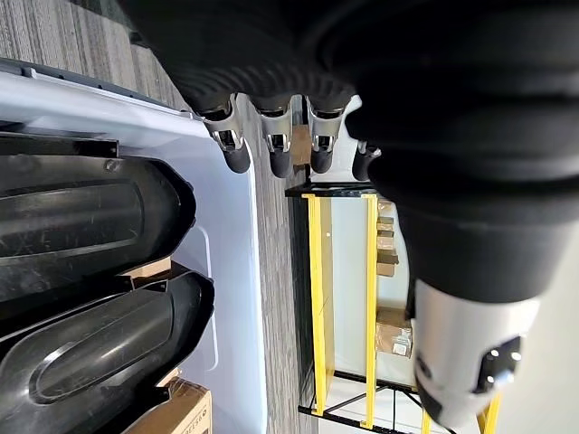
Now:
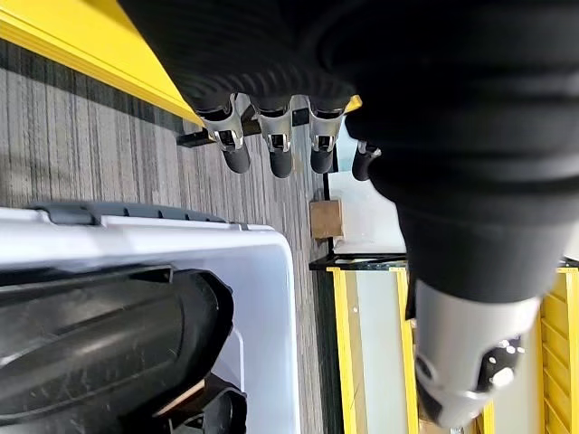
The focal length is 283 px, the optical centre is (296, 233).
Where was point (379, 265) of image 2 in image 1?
[352, 192]
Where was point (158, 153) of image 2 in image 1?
[110, 51]
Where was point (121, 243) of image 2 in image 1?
[54, 98]
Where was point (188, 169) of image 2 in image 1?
[146, 74]
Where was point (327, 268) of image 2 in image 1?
[302, 195]
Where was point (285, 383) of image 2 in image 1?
[247, 273]
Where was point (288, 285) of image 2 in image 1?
[247, 185]
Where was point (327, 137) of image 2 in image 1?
on the gripper
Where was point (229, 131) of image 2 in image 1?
on the gripper
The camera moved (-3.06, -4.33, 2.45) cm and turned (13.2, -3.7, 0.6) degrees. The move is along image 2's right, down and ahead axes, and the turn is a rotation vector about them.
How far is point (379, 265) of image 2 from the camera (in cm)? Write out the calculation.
Match in image 1: (352, 192)
Lens distortion: small
Without the rotation = (352, 192) rotated by (-13.2, 3.7, -0.6) degrees = (371, 257)
Parallax in x = 371 - 379 = -8 px, too small to triangulate
Estimated depth ≈ 140.8 cm
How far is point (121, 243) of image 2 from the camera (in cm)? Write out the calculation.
Match in image 1: (54, 98)
Lens distortion: small
Without the rotation = (54, 98) rotated by (-13.2, 3.7, -0.6) degrees = (99, 178)
Parallax in y = 178 - 243 = -65 px
Pixels from centre = 178 - 233 = -55 px
Depth = (focal length * move down - pixels from centre * move ahead) / parallax = (283 * (-4.33) - (-55) * 2.45) / (-65) = (-1225.39 - (-134.75)) / (-65) = -1090.64 / (-65) = 16.8 cm
